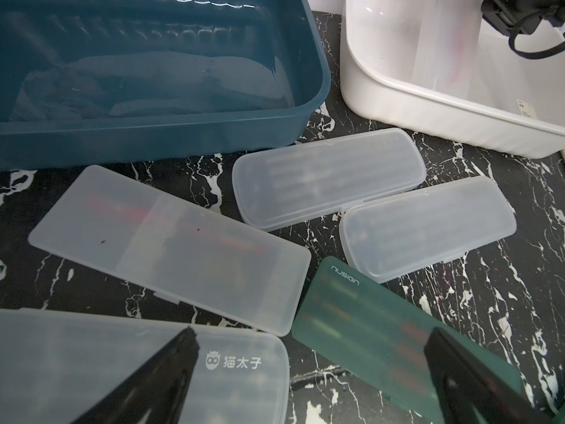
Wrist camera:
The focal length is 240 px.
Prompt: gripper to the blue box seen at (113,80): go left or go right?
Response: left

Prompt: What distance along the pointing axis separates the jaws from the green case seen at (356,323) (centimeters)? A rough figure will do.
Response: 7 centimeters

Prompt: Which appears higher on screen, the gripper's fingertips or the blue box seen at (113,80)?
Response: the blue box seen at (113,80)

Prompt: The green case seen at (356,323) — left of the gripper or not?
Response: nope

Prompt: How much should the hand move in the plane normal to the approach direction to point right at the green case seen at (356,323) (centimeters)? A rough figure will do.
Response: right 3 centimeters, then down 8 centimeters

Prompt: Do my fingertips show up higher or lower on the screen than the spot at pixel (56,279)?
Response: lower

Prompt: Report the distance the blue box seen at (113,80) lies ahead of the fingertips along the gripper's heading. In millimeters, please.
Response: 211 millimeters

